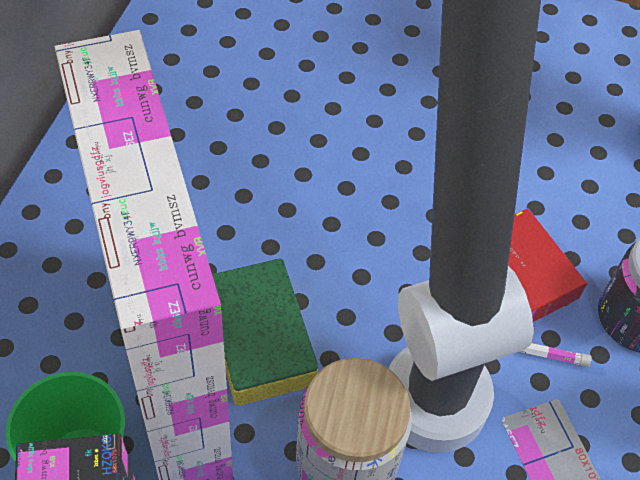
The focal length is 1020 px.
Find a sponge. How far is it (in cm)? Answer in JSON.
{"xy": [263, 333], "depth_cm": 83.5}
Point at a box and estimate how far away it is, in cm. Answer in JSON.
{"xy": [151, 255], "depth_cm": 56.4}
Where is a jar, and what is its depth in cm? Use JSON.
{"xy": [353, 423], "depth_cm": 71.3}
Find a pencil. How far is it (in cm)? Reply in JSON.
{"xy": [559, 354], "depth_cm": 86.8}
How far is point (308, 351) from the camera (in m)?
0.829
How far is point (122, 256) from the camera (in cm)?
56.3
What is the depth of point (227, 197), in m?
0.950
